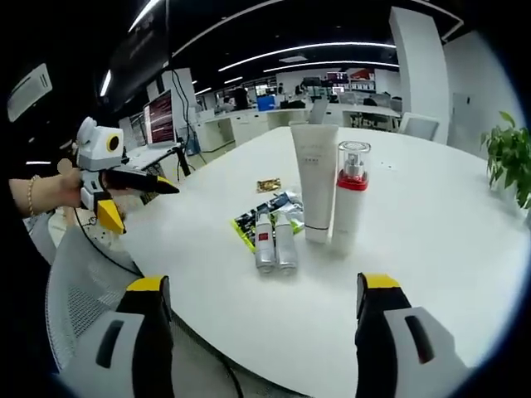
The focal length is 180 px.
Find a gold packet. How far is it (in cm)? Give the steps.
Pixel: (268, 185)
Edge pixels: (256, 187), (280, 183)
Size in pixels = sqrt((280 - 256)^2 + (187 - 183)^2) = 24 px
Actual size: about 6.6 cm
Distance = focal length * actual size / size in pixels = 180 * 6.6 / 24 = 49.5 cm
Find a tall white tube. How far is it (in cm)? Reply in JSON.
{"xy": [315, 182], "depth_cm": 22.8}
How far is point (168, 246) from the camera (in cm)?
33.5
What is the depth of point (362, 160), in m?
0.17
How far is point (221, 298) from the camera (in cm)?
22.3
